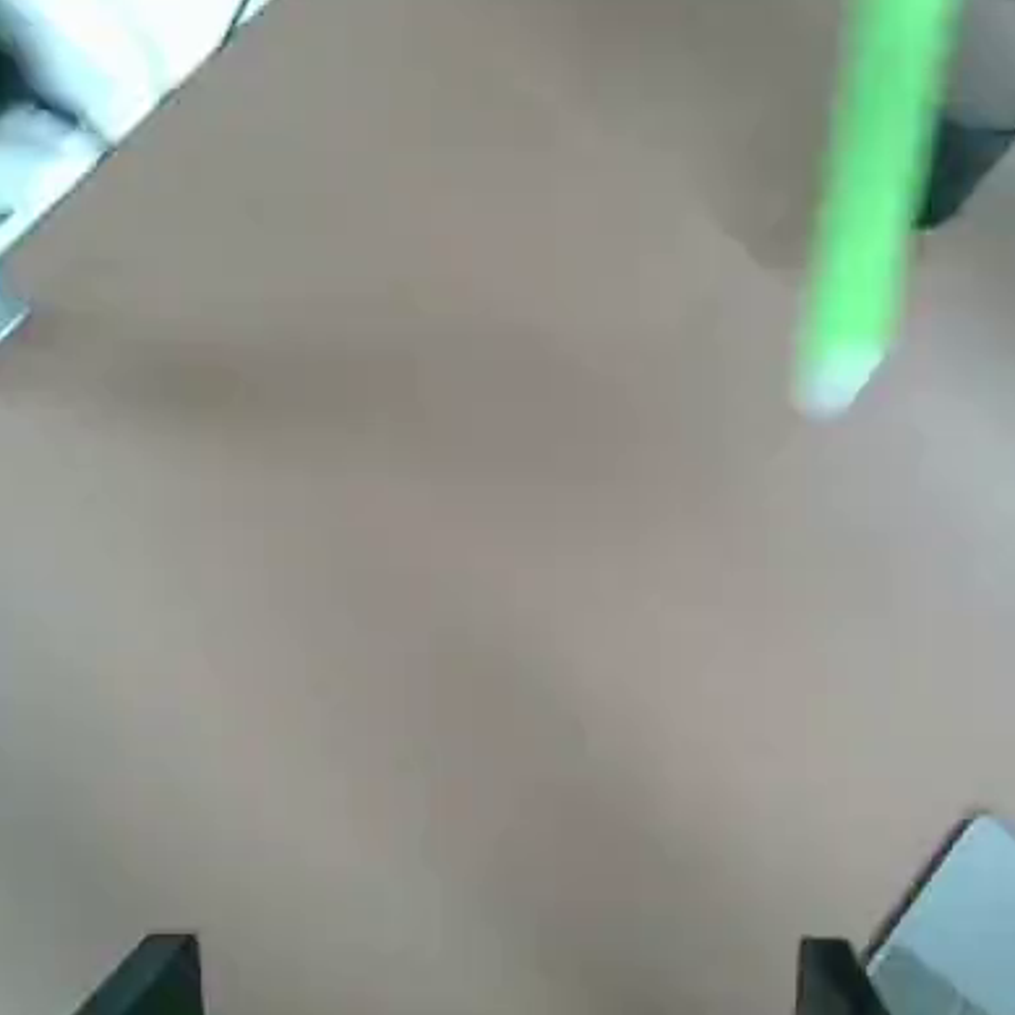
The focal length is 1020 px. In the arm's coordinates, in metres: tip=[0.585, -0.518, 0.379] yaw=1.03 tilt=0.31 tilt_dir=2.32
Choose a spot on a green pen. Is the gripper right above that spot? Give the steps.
Green pen: pixel (901, 30)
Where the gripper would land: (492, 847)
Gap right in the picture ≈ 0.087 m
Gap up in the picture ≈ 0.192 m
Picture right, in the arm's axes = (cos(yaw), sin(yaw)) = (cos(1.03), sin(1.03)) = (0.515, 0.857)
Picture up, in the arm's axes = (-sin(yaw), cos(yaw)) = (-0.857, 0.515)
Move = gap right × picture right + gap up × picture up = 0.087 × (0.515, 0.857) + 0.192 × (-0.857, 0.515) = (-0.120, 0.173) m
New position = tip + move = (0.585, -0.518) + (-0.120, 0.173) = (0.465, -0.345) m
Distance to move = √((-0.120)² + 0.173²) = 0.211 m
Lined up (within 0.02 m)? 0.211 ≥ 0.02, so no
